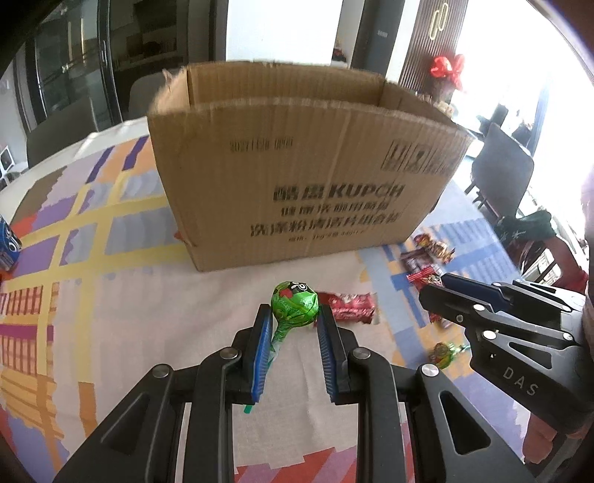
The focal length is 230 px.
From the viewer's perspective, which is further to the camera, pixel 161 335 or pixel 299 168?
pixel 161 335

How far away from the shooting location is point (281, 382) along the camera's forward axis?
152mm

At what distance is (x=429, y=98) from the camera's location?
1765 millimetres

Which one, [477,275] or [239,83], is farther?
[477,275]

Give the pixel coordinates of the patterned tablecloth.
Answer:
(92, 297)

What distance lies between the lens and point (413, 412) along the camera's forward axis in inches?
2.29

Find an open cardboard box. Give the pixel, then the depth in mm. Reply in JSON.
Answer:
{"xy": [297, 178], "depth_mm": 131}

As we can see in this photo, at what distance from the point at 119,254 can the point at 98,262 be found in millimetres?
31

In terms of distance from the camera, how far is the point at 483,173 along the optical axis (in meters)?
0.938

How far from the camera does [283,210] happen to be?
152 millimetres

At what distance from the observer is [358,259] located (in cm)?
22.4

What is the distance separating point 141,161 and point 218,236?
280 millimetres

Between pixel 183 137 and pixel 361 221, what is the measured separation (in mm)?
148

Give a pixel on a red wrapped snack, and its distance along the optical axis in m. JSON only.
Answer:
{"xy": [351, 304], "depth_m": 0.178}

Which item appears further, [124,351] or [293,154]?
[124,351]

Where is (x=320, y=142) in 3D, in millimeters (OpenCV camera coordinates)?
(14, -59, 112)

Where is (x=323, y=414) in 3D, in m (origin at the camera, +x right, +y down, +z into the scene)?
(0.022, 0.122, 0.140)

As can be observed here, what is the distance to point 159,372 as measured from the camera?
0.064 meters

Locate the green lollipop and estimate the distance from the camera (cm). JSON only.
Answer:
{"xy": [294, 304], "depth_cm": 10.9}

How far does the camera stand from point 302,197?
0.146 meters

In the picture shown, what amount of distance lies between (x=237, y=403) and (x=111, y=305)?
18.3 cm
